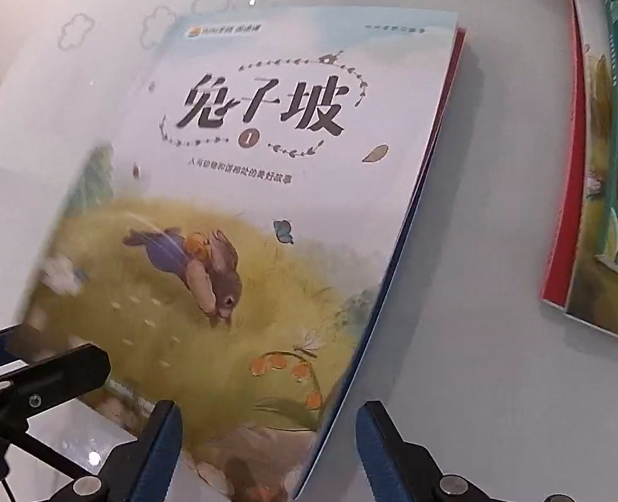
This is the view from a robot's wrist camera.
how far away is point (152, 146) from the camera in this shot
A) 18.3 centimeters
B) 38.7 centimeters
A) 18.3 centimeters
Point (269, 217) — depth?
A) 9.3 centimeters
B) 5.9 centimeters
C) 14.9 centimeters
C) 14.9 centimeters
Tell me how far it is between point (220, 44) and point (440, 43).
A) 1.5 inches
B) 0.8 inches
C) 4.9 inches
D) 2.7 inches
C) 4.9 inches
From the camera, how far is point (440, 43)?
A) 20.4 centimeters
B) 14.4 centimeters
B) 14.4 centimeters
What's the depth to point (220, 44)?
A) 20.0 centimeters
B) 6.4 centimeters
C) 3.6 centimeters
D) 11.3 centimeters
A) 20.0 centimeters
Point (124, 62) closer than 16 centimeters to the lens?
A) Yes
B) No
B) No
